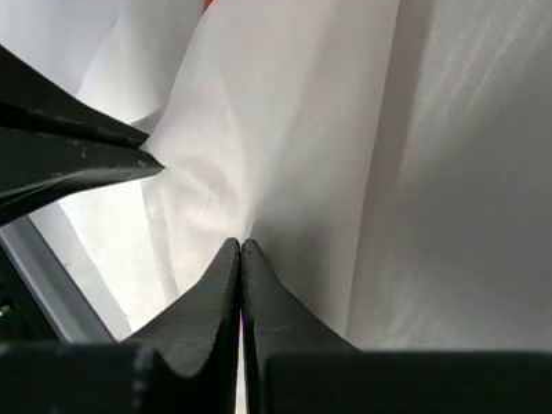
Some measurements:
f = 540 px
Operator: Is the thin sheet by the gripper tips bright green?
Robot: No, the thin sheet by the gripper tips is white.
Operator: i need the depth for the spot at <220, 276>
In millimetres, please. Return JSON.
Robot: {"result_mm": 112}
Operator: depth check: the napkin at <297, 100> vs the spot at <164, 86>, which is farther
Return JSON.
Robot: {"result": "spot at <164, 86>"}
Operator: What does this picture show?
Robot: A close-up view shows dark, pointed gripper fingers near thin, white, paper-like sheets, with a pale, smooth surface on the right.
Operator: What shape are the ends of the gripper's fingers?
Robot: Tapered to a point
